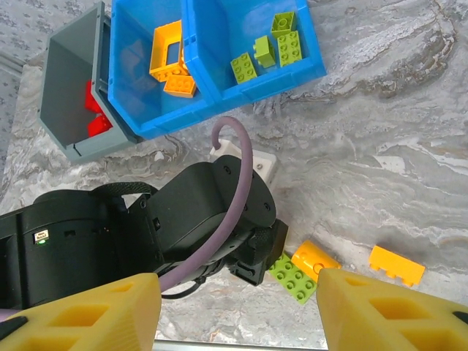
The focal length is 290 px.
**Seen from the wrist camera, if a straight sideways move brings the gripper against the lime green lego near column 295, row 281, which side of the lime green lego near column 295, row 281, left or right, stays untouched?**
right

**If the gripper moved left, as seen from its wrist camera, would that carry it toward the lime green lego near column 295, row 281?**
no

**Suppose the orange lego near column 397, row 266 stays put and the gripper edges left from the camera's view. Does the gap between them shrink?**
no

